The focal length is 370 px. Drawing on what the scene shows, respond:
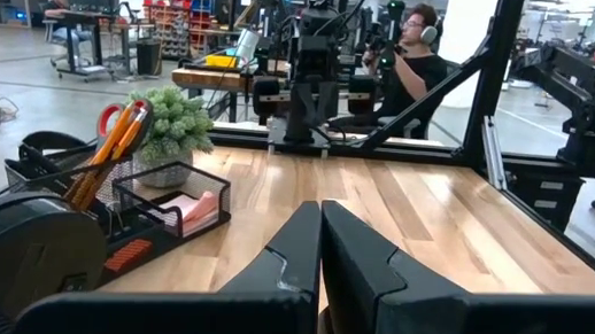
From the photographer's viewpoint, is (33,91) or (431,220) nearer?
(431,220)

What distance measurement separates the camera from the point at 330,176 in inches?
26.25

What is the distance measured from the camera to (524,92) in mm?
5113

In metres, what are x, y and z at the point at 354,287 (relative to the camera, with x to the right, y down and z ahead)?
(0.011, 0.023, 0.072)

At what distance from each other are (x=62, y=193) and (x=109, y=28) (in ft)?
17.59

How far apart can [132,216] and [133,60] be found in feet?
18.41

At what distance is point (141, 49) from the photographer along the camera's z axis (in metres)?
4.98

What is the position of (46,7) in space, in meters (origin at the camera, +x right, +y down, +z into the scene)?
(-3.281, -2.085, 4.712)

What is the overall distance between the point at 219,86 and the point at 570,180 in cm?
137.1

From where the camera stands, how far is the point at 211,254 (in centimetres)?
42.3

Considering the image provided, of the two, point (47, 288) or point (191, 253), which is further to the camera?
point (191, 253)

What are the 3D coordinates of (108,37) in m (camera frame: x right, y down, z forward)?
(-2.766, -1.898, 5.322)

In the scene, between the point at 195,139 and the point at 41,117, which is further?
the point at 41,117

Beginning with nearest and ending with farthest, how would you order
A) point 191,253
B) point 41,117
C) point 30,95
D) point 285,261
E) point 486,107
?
point 285,261 → point 191,253 → point 486,107 → point 41,117 → point 30,95

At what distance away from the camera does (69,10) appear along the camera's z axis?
15.235 ft

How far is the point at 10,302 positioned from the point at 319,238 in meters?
0.26

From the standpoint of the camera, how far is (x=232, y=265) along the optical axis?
407 millimetres

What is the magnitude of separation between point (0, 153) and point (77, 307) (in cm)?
341.7

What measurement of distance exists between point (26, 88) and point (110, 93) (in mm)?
950

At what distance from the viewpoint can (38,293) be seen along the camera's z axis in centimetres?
24.9

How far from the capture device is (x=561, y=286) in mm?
426

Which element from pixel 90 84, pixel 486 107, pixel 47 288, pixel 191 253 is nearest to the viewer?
pixel 47 288

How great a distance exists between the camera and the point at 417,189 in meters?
0.65
